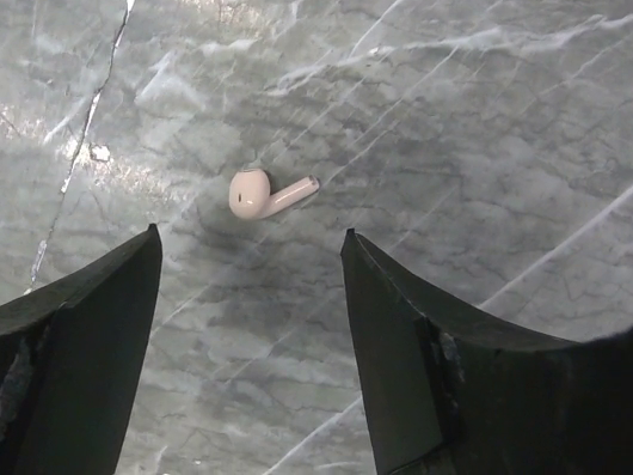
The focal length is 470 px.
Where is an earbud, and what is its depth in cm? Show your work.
Location: (251, 199)
Opposite edges: (229, 194), (312, 194)
Size in pixels = 312 − 229 = 83 px
Actual size ≈ 3.0 cm
Distance from the camera = focal length × actual size ÷ size in pixels = 470 × 3.0 ÷ 83 = 17.0 cm
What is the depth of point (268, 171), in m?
0.172
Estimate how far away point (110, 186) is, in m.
0.177
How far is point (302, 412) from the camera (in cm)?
19.1
